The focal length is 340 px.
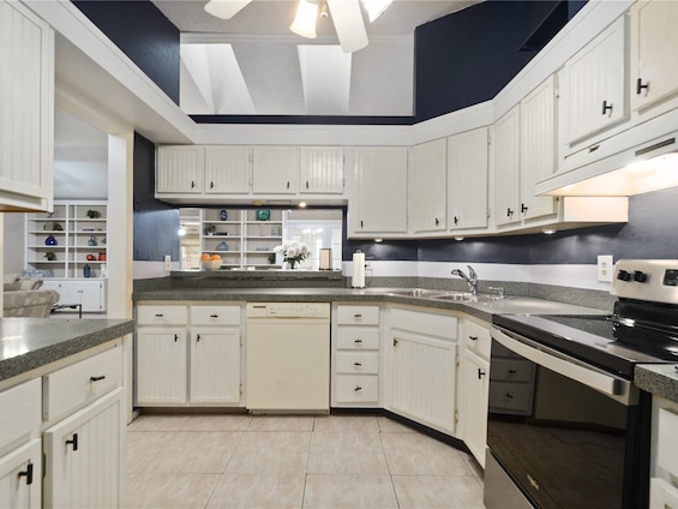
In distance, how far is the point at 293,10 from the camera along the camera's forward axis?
108 inches

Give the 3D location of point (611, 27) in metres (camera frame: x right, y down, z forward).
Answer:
(1.10, -0.92, 1.39)

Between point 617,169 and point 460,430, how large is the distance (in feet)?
5.50

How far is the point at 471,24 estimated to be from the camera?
277 cm

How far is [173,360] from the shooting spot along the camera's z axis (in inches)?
101

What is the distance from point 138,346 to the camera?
2553 mm

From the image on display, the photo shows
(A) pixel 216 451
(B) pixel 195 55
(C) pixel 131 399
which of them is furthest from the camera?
(B) pixel 195 55

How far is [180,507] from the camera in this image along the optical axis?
1.64 metres

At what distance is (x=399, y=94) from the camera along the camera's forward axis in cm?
461

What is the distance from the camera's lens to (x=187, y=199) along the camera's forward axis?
9.81ft

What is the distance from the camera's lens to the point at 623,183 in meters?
1.45

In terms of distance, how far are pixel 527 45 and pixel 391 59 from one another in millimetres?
1868

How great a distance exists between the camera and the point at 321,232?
3230mm

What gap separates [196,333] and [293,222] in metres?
1.28

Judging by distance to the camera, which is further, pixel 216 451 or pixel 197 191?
pixel 197 191

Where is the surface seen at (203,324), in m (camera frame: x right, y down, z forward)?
(-1.02, 0.53, 2.57)

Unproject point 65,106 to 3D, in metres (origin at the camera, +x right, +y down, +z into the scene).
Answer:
(-1.62, -0.88, 2.03)

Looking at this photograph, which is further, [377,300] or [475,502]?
[377,300]

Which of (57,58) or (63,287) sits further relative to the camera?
(63,287)

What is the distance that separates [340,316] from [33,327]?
1788mm

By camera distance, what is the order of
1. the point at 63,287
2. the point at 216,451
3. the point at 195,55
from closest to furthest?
the point at 216,451, the point at 195,55, the point at 63,287

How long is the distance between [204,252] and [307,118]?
1.54 metres

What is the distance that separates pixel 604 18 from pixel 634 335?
128 cm
